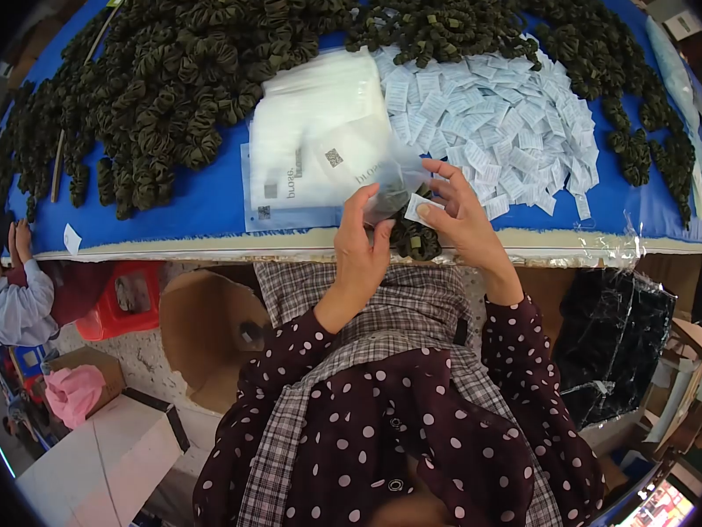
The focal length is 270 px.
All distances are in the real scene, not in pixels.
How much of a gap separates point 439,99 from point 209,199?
395 millimetres

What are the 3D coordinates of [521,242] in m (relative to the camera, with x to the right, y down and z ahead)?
(0.273, -0.034, 0.370)

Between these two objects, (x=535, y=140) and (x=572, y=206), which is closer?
(x=535, y=140)

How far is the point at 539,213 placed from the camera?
371 millimetres

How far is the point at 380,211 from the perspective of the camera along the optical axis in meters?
0.334

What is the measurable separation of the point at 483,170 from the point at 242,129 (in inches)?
15.16

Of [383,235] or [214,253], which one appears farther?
[214,253]

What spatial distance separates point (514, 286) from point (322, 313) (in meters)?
0.256

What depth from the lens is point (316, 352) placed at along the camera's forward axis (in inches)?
13.86

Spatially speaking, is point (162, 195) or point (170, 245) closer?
point (162, 195)

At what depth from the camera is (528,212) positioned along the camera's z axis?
0.372 metres

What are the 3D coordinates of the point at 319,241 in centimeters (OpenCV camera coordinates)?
(-4.6, -3.2, 39.4)

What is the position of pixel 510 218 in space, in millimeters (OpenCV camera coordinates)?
(256, -72, 374)

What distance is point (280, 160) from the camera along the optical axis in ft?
1.235

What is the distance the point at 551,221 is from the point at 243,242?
1.707 ft

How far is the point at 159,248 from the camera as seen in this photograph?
40.4 cm

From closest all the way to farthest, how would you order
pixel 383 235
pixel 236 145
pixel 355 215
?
1. pixel 355 215
2. pixel 383 235
3. pixel 236 145

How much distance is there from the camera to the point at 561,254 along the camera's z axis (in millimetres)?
373

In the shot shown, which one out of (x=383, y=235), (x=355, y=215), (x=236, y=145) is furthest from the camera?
(x=236, y=145)

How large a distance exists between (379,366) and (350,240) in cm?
14.3

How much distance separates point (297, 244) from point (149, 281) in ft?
3.548

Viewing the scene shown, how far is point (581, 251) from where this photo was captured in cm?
36.8

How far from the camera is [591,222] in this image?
1.163ft
